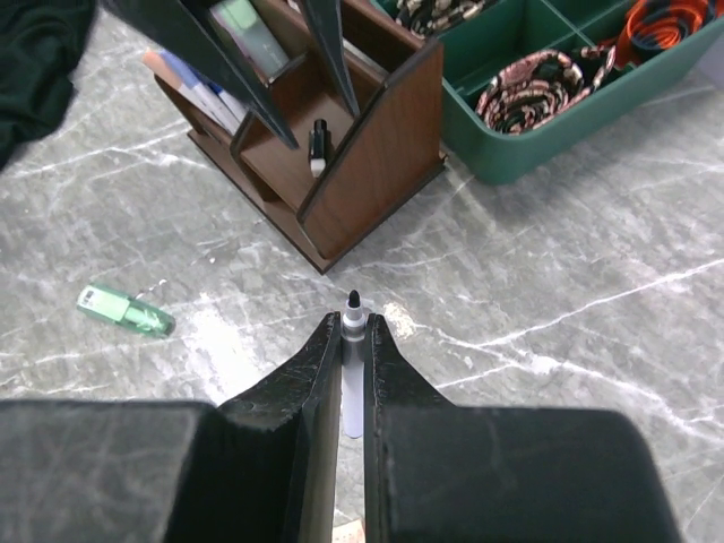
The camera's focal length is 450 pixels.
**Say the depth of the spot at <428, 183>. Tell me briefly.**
Depth: 386 mm.

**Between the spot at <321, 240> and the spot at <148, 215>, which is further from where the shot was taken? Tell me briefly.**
My answer is the spot at <148, 215>.

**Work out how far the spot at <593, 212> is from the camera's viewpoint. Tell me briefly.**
About 360 mm.

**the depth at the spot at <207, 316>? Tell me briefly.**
Estimated at 372 mm.

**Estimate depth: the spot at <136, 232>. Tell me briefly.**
I'd estimate 407 mm.

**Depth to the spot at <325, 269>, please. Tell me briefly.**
About 356 mm.

